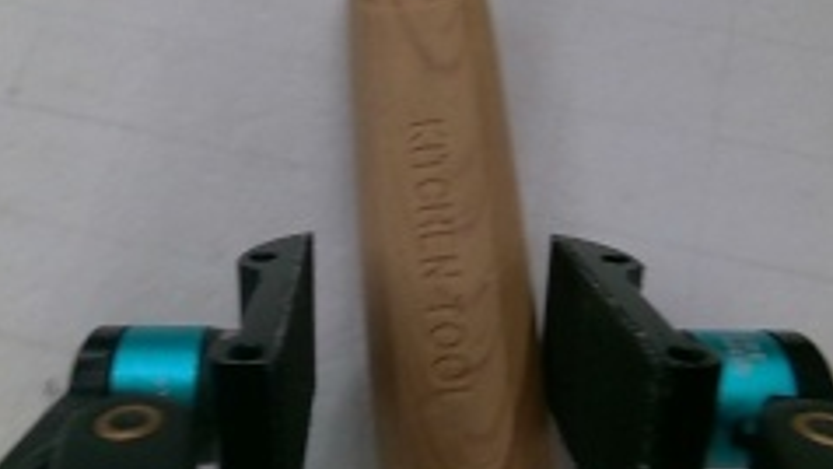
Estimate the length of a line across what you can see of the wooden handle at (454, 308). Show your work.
Actual size ≈ 2.0 cm
Edges: (367, 319), (531, 299)
Apparent size = √((531 − 367)² + (319 − 299)²) = 165 px
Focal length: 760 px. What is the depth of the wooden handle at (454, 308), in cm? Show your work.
Distance = focal length × actual size ÷ apparent size = 760 × 2.0 ÷ 165 = 9.2 cm
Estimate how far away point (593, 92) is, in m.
0.126
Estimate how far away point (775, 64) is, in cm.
12.5
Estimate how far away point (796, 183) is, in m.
0.118
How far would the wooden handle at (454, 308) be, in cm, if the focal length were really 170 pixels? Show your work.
Distance = focal length × actual size ÷ apparent size = 170 × 2.0 ÷ 165 = 2.1 cm
